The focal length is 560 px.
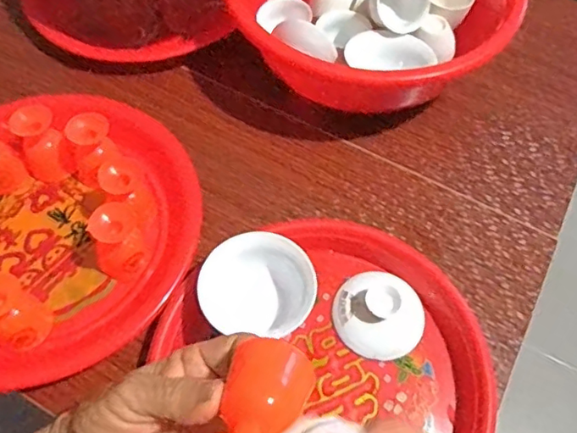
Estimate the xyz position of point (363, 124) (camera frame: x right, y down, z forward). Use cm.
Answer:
(7.4, -9.0, 53.9)

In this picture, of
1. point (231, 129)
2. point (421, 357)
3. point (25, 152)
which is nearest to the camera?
point (421, 357)

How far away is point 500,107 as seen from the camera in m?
0.55

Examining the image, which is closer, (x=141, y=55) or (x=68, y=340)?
(x=68, y=340)

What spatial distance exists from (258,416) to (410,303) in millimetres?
223

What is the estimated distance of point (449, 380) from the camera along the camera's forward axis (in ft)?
1.38

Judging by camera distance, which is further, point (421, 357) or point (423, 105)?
point (423, 105)

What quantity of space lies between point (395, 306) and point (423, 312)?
0.110 feet

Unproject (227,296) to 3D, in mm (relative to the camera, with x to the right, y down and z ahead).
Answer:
(-44, 59, 413)

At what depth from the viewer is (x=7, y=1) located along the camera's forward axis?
0.62 metres

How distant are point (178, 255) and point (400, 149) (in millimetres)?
230

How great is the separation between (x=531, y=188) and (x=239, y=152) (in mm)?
274

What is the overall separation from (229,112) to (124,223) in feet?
0.59

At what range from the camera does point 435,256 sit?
47.8 cm

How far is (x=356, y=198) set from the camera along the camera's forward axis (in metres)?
0.51

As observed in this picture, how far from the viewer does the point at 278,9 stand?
0.55 m

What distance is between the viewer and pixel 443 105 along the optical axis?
0.55m

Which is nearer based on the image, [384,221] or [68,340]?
[68,340]

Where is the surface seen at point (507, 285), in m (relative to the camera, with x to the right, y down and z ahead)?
(0.184, 0.058, 0.466)

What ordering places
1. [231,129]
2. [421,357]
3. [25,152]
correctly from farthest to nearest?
[231,129] → [25,152] → [421,357]

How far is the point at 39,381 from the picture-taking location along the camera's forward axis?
40.1 cm

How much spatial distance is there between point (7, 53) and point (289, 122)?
0.34 m

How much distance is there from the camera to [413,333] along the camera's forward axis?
17.09 inches
